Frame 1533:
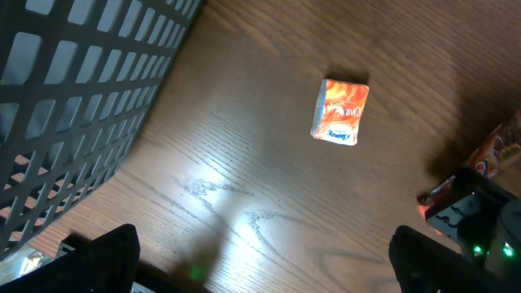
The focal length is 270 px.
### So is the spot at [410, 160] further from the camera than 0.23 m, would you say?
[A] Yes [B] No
A

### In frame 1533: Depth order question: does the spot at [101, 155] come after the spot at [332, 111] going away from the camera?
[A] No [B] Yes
A

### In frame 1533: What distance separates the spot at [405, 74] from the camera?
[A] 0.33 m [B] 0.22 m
A

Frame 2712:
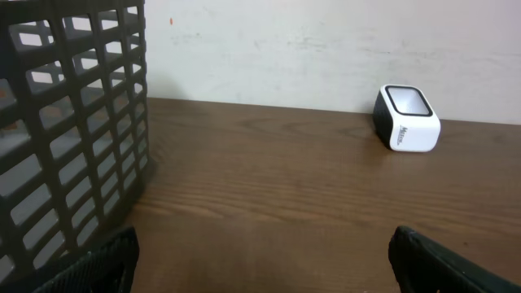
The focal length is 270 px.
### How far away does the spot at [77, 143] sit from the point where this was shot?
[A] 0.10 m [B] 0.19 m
B

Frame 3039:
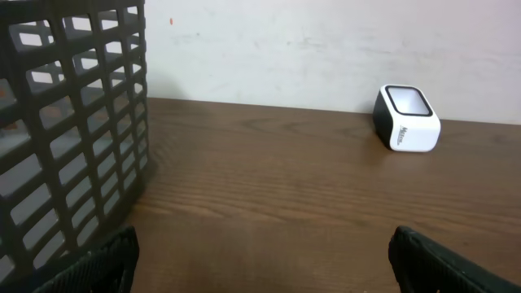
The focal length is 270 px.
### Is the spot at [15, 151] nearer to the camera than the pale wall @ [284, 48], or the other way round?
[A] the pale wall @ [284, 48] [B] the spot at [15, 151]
B

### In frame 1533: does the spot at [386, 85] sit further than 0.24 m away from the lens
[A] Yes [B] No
A

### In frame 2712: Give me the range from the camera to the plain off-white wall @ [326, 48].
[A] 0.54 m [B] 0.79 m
A

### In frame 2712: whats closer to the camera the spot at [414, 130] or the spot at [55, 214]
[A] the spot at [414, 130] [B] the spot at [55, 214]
B

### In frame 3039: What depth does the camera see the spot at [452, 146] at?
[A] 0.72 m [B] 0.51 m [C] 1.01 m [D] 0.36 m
B

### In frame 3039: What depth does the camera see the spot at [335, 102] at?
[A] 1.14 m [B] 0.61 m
B

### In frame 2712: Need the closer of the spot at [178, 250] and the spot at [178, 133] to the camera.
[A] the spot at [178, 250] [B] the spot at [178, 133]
A

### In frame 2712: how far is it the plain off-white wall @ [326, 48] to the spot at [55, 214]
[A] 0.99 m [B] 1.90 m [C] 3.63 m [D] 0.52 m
D

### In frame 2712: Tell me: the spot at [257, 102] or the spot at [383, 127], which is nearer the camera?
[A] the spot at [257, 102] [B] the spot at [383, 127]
B

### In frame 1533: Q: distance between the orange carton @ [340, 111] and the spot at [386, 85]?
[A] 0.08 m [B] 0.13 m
A

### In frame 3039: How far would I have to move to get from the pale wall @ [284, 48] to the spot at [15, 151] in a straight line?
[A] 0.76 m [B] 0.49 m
B

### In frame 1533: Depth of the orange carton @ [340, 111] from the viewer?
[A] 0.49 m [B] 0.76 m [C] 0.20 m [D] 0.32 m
D

